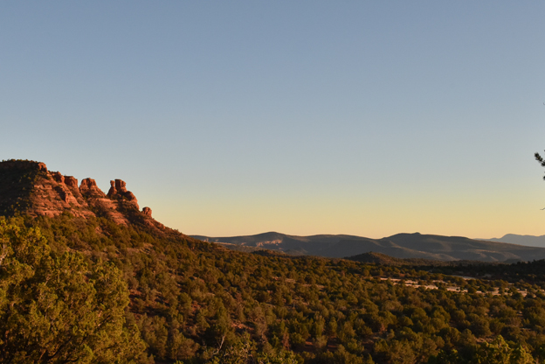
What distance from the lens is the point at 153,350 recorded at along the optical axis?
968 inches

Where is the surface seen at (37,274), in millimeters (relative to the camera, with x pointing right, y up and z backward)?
(-8190, -3183, -15471)

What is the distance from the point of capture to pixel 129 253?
4124 cm

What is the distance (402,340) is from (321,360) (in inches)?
228

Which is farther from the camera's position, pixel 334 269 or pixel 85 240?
pixel 334 269

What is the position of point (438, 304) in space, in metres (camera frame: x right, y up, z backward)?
(13.53, -9.88, -39.94)

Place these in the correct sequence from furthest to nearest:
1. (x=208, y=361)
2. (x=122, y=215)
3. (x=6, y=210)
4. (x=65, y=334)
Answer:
1. (x=122, y=215)
2. (x=6, y=210)
3. (x=65, y=334)
4. (x=208, y=361)

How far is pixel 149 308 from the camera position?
3011cm

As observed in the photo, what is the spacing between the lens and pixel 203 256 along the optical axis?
174 feet

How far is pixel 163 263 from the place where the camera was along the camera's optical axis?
4122 cm

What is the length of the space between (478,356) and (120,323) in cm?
1194

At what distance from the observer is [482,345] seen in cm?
1586

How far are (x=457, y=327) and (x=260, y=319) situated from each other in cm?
1397

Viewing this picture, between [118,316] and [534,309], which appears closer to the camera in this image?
[118,316]

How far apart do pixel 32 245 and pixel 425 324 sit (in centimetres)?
2620

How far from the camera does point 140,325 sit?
25668 millimetres

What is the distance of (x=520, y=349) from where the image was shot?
1561cm

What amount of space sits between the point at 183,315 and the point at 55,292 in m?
15.5

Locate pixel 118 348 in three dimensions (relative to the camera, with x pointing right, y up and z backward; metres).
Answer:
(-5.51, -5.83, -16.23)

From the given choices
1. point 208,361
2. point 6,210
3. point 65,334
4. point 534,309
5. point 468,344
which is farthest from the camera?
point 6,210

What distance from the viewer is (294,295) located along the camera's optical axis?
39.9m

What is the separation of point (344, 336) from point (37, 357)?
1992 cm

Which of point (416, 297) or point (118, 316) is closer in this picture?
point (118, 316)
